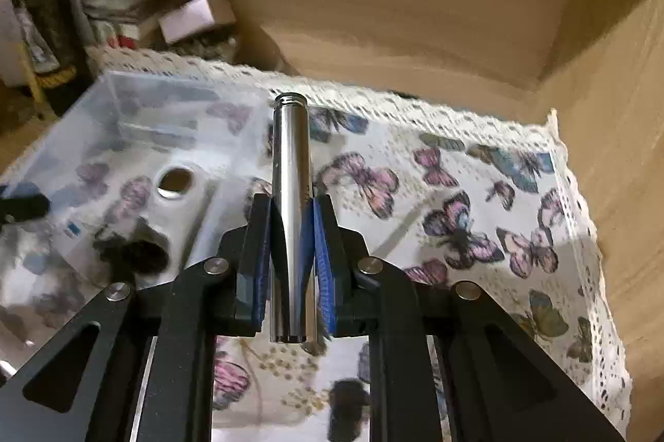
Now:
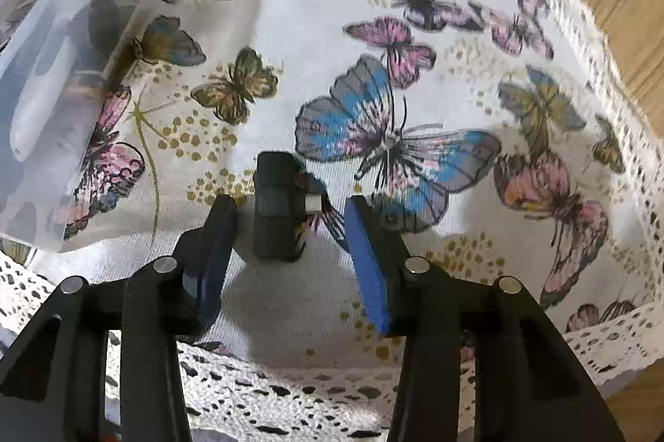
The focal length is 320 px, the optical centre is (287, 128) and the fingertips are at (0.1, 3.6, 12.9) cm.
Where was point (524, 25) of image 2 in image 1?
[539, 240]
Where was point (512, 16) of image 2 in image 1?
[530, 236]
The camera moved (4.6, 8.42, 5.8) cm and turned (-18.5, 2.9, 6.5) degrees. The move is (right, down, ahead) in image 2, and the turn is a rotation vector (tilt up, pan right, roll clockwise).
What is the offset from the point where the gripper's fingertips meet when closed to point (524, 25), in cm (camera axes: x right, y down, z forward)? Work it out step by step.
In image 1: (539, 240)
Lens distortion: too large to triangulate
Depth by eye ≈ 18.8 cm
Right of the camera ≈ 18.4 cm
Down from the camera ≈ -8.0 cm
Offset = (right, down, depth) − fingertips = (18.4, -8.0, 18.8) − (0.1, 3.6, 12.9) = (18.3, -11.6, 5.9) cm
Between the fingers? no
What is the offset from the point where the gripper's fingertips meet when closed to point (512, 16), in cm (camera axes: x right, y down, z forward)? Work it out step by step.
In image 1: (530, 236)
Lens distortion: too large to triangulate
Depth by eye ≈ 19.2 cm
Right of the camera ≈ 17.5 cm
Down from the camera ≈ -8.7 cm
Offset = (right, down, depth) − fingertips = (17.5, -8.7, 19.2) − (0.1, 3.6, 12.9) = (17.4, -12.3, 6.3) cm
Between the fingers? no
